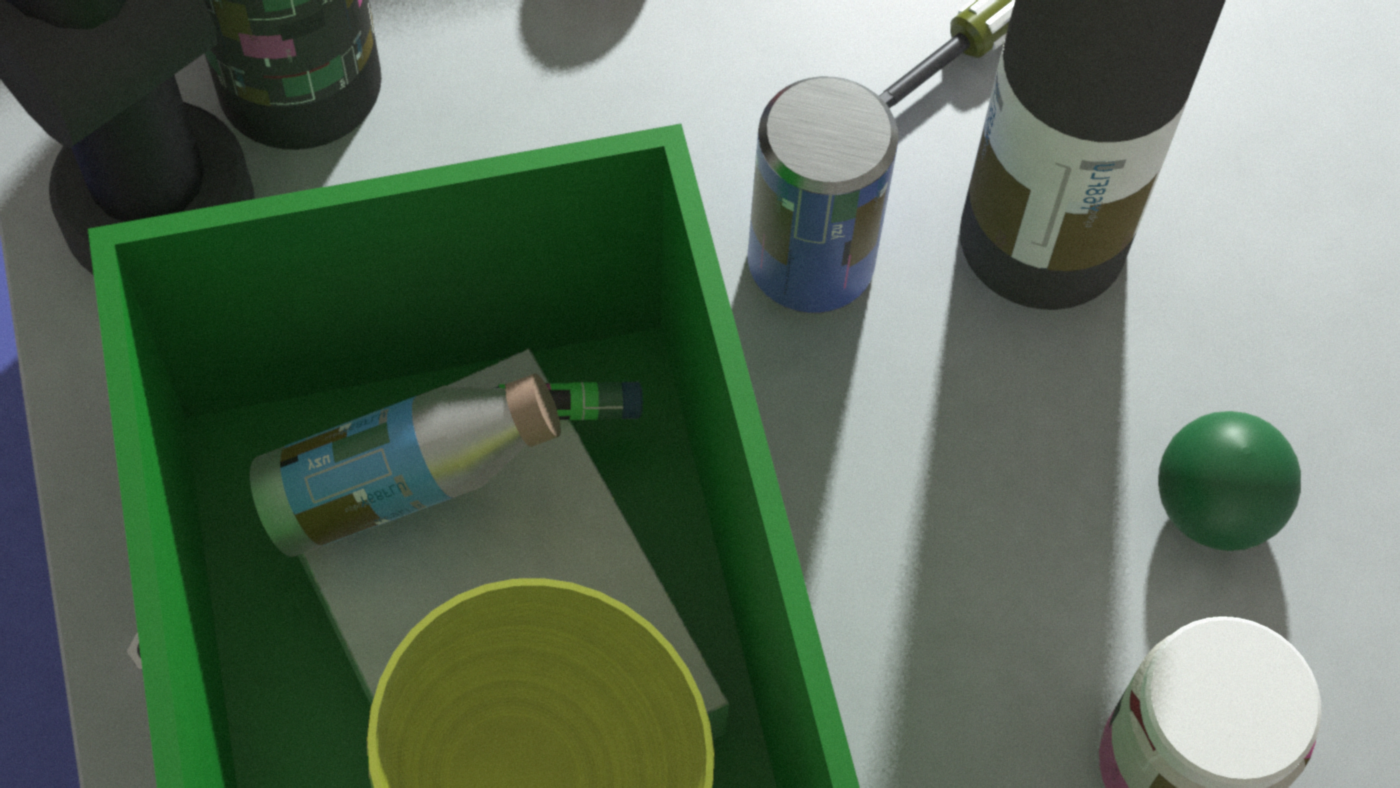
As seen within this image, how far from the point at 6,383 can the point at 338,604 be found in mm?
929

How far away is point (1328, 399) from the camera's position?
1.117 metres

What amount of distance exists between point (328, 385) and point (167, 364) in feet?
0.283

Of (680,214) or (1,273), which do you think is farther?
(1,273)

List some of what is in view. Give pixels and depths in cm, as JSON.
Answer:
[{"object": "bottle", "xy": [397, 461], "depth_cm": 96.5}, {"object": "can", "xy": [820, 192], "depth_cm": 102.6}]

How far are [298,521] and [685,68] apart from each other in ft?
1.192

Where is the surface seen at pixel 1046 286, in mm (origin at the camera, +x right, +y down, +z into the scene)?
(174, -54, 1116)

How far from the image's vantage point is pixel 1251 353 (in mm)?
1128

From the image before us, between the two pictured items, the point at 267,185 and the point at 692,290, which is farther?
the point at 267,185

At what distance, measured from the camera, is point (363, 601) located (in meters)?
1.005

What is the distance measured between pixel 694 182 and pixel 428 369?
0.209m

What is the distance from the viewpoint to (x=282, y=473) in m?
0.978

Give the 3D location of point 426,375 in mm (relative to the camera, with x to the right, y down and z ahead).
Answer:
(-137, -9, 1108)

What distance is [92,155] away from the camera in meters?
1.055

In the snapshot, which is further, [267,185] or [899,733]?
[267,185]

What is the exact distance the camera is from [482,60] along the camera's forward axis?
119.8 centimetres

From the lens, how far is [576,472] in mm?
1037

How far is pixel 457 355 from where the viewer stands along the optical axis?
1.100 m
